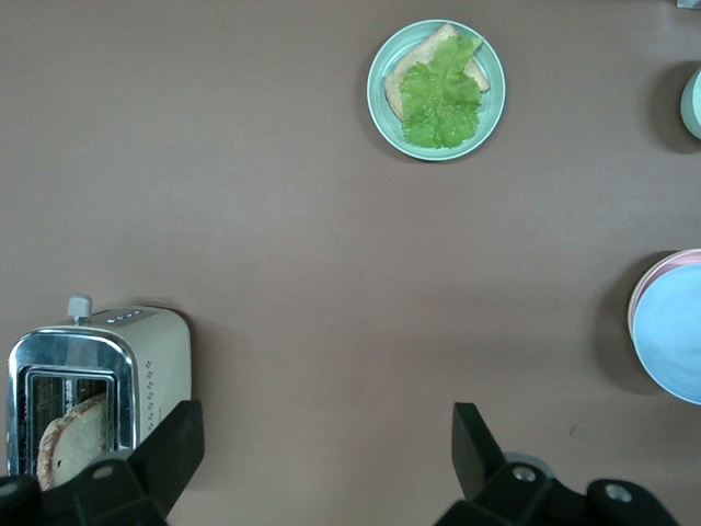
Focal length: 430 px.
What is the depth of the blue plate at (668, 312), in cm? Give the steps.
Physical span ≈ 17.1 cm
Edge pixels: (667, 273), (667, 389)
Span in the image = 389 - 273 = 116 px
Depth = focal length * physical span / span in the image = 430 * 17.1 / 116 = 63.4 cm
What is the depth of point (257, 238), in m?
0.643
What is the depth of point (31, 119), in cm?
63.2
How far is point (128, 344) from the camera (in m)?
0.490
